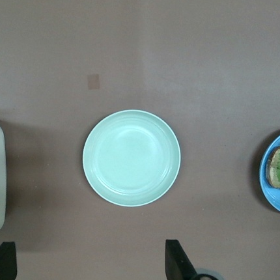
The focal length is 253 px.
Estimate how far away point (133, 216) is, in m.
0.555
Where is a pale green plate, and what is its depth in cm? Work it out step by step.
Location: (131, 158)
Edges: (82, 158), (180, 158)
Apparent size = 180 - 82 = 98 px
Real size ≈ 20.1 cm
Distance from the camera = focal length * real size / apparent size = 253 * 20.1 / 98 = 51.9 cm
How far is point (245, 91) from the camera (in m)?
0.529
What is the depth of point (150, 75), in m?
0.519
